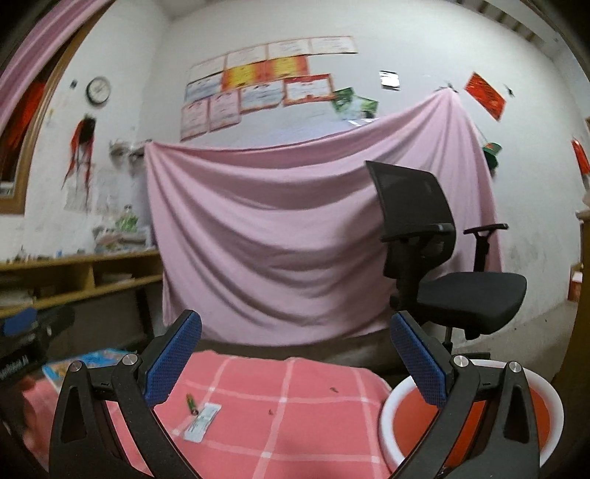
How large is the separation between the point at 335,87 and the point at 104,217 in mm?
1447

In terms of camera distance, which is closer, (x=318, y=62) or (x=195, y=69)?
(x=318, y=62)

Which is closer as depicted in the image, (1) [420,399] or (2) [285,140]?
(1) [420,399]

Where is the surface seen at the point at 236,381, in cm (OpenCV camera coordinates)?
(-8.1, 19.9, 28.4)

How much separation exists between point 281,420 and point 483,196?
1.28 meters

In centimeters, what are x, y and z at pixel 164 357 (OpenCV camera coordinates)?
(-4.7, 4.1, 6.7)

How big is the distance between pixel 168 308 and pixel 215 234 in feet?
1.54

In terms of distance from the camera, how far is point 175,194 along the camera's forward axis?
1.05 metres

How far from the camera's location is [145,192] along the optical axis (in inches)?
46.14

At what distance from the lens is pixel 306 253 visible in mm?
969

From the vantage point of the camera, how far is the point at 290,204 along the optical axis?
102.0 centimetres

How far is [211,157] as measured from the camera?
104.5cm

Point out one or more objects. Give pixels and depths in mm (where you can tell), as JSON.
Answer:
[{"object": "cloth", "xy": [295, 413], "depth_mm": 218}, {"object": "round bin", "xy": [553, 405]}, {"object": "black office chair", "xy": [435, 258], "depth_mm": 839}, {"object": "wrapper", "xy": [202, 422], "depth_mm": 189}]

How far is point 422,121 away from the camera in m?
0.92

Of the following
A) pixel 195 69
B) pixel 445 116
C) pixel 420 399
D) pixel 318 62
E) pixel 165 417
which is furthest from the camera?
pixel 195 69

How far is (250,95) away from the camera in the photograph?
107.8 centimetres

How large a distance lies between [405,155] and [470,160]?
1.288ft

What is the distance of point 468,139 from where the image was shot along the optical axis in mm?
840
